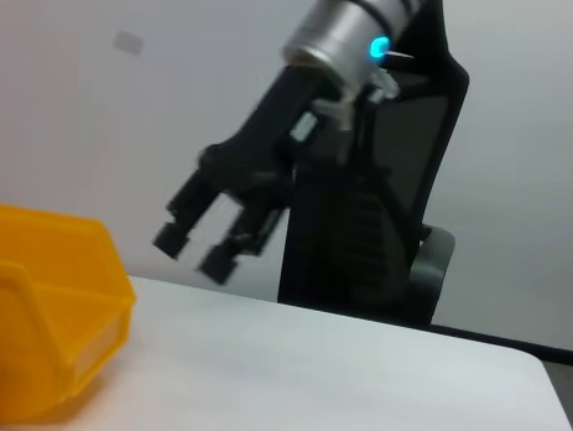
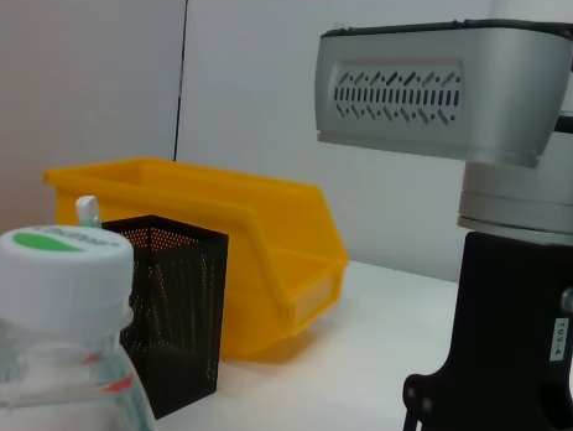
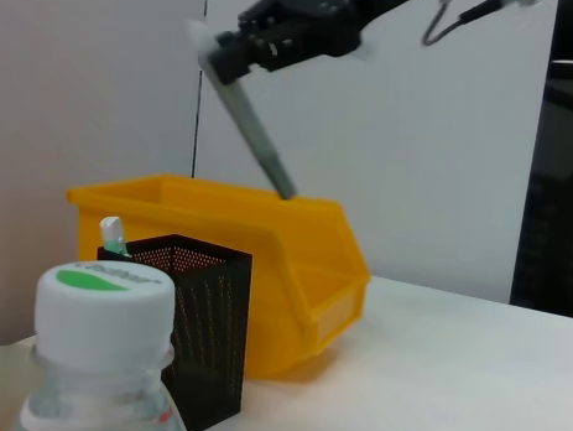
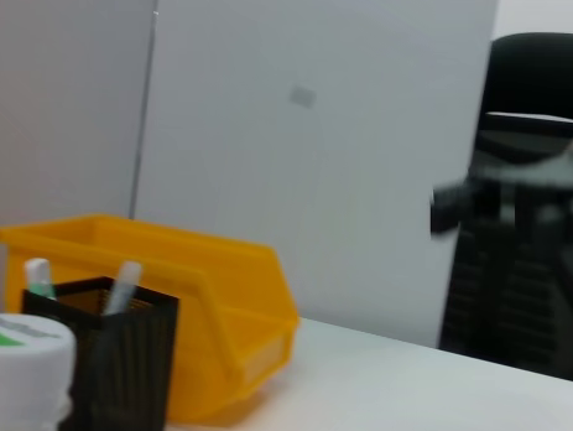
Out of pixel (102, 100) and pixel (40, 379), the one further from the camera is pixel (102, 100).
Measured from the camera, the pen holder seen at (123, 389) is 0.5 m away.
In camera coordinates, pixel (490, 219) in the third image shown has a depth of 0.9 m.
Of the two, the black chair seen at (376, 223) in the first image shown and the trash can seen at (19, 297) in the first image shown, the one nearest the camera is the trash can.
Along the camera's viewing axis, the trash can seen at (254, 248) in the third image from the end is 0.5 m out.
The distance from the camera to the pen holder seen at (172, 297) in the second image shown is 0.4 m.
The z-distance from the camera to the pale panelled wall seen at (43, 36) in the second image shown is 0.7 m.
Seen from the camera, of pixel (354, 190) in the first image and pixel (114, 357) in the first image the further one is pixel (354, 190) in the first image.
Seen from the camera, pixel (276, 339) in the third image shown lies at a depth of 0.5 m.
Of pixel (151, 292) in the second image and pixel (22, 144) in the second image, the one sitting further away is pixel (22, 144) in the second image.
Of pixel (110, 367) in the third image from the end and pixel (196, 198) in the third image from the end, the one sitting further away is pixel (196, 198) in the third image from the end.
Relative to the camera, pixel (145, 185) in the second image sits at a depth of 0.7 m.
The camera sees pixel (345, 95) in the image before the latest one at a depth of 0.9 m.
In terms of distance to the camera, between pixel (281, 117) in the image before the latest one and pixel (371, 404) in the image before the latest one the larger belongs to pixel (281, 117) in the image before the latest one.
